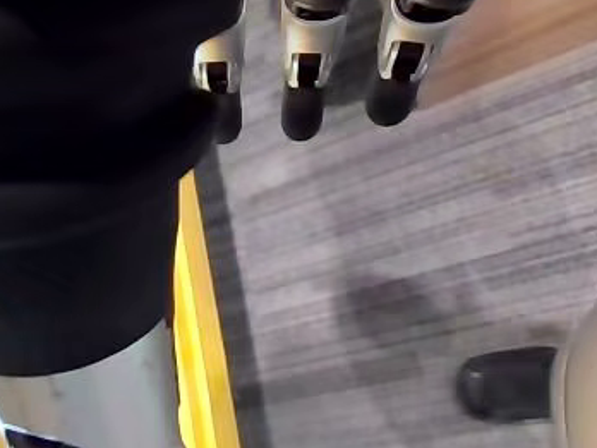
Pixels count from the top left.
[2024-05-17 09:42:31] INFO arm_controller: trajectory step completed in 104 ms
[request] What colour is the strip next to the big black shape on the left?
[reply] Yellow
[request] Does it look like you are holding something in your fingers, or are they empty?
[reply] The visible fingers look empty
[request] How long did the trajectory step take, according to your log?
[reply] The trajectory step took 104 ms.
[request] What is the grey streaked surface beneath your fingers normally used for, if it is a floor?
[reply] A floor is normally used for walking and standing on.
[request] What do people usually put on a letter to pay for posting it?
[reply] A postage stamp
[request] Quick check: how far is the floor at x=409, y=248 from the surface at x=422, y=407 in millimeters?
[reply] Best guess: 178 millimetres.
